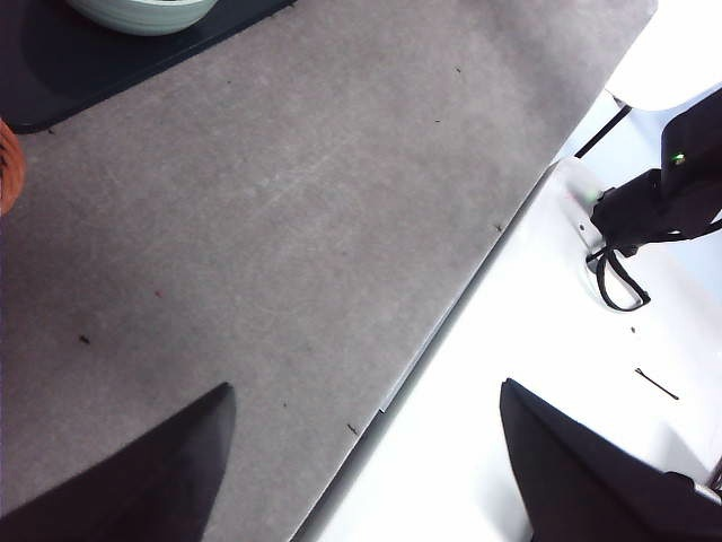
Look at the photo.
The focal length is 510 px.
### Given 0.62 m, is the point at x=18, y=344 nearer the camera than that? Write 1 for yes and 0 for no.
1

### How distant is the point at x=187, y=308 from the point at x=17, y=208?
0.101 m

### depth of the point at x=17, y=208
0.271 m

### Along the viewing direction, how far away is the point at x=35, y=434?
0.243 m

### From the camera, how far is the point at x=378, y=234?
0.378 m

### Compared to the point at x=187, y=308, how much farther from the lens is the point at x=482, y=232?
0.135 m

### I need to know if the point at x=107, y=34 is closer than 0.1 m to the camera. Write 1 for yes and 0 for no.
0

